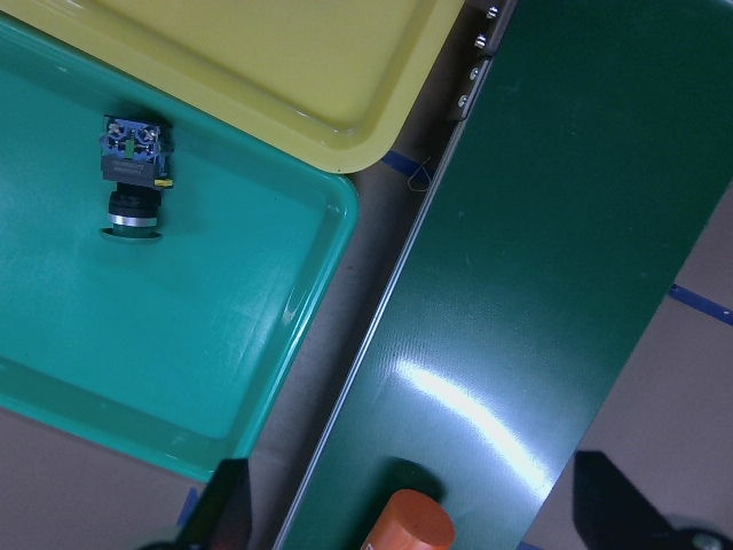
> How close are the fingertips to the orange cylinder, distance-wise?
7.3 inches.
